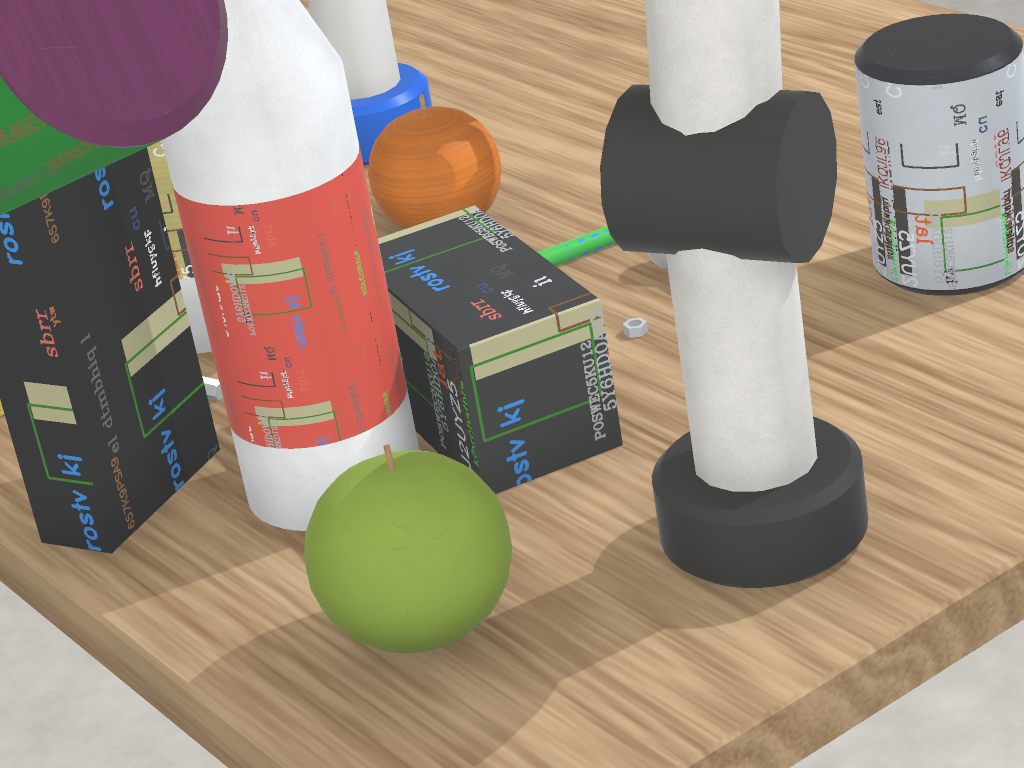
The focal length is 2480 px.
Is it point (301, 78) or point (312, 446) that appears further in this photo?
point (312, 446)

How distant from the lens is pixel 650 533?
98.9cm

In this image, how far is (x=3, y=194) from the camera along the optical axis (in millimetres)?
507

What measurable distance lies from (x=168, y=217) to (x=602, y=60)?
0.374 meters

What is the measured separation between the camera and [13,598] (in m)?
2.852

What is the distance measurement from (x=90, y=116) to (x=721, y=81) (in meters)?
0.432

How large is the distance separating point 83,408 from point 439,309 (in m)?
0.152

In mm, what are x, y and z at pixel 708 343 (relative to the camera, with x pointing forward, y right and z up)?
(912, 72, 15)

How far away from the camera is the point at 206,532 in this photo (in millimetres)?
1043

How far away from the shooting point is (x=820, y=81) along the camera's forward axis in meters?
1.367

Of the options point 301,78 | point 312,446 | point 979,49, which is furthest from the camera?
point 979,49

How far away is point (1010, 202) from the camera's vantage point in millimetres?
1108

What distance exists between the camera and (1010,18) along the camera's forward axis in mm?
3927

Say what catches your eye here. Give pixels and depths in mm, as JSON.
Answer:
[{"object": "box", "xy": [498, 350], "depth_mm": 1007}, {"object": "can", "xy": [944, 152], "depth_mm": 1087}]

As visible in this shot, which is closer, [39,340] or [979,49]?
[39,340]

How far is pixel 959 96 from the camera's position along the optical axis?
3.526 feet

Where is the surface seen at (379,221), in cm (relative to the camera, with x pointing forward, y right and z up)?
(129.3, -6.9, 8.5)

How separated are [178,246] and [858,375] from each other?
0.324 metres
